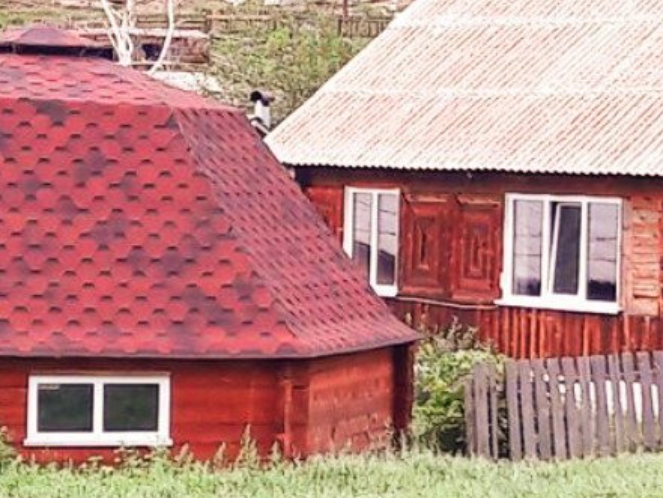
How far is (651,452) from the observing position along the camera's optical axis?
2553 cm

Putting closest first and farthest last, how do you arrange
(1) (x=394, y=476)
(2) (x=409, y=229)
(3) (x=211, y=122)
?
1. (1) (x=394, y=476)
2. (3) (x=211, y=122)
3. (2) (x=409, y=229)

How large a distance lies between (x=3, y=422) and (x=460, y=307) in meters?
9.08

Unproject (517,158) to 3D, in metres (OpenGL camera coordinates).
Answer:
(2.17, 1.05, -29.36)

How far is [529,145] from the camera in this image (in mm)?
29547

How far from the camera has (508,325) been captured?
30001 mm

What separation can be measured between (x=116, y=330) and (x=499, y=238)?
8.11 metres

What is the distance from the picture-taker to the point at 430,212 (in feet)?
103

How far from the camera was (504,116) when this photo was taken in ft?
101

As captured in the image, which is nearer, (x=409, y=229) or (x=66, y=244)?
(x=66, y=244)

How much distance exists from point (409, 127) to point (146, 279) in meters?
8.82

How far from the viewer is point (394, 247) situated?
1265 inches

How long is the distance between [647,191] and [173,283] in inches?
270

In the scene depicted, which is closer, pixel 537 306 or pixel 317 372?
pixel 317 372

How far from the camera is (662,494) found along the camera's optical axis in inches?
841

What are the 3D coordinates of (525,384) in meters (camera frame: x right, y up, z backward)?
(1.89, -1.32, -24.61)

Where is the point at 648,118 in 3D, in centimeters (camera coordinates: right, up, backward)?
(364, 150, -2881)

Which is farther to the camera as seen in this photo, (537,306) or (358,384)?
(537,306)

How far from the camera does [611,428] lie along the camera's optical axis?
82.3ft

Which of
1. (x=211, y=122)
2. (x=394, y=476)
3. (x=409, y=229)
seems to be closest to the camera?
(x=394, y=476)

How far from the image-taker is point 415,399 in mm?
25870

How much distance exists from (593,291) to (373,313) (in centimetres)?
473

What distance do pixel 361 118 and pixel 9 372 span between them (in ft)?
35.4
